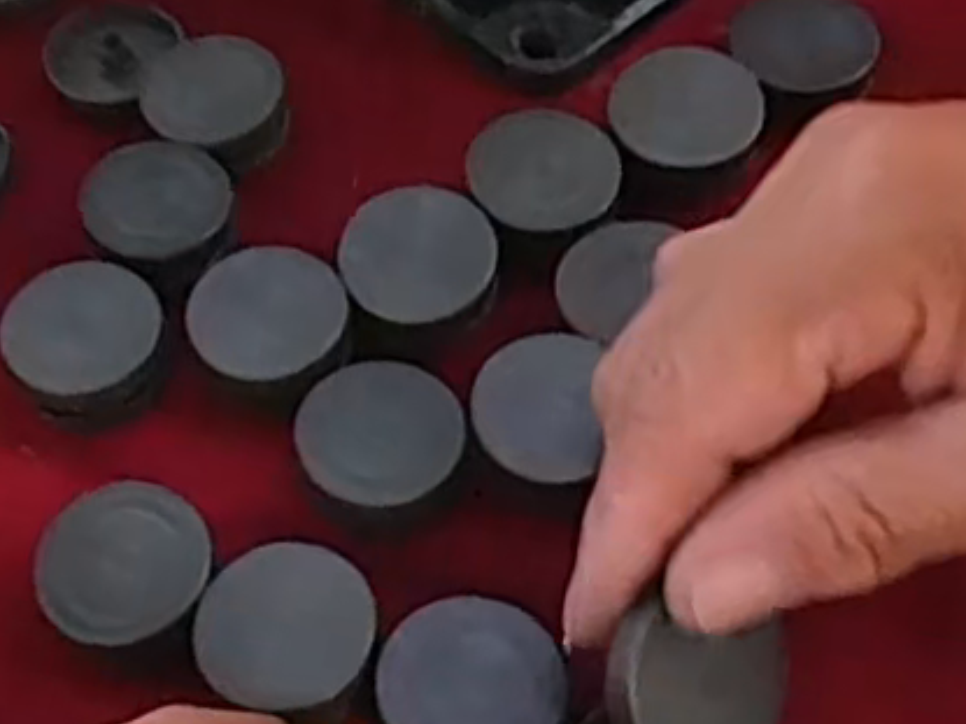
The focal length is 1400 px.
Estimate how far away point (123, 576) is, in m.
0.259
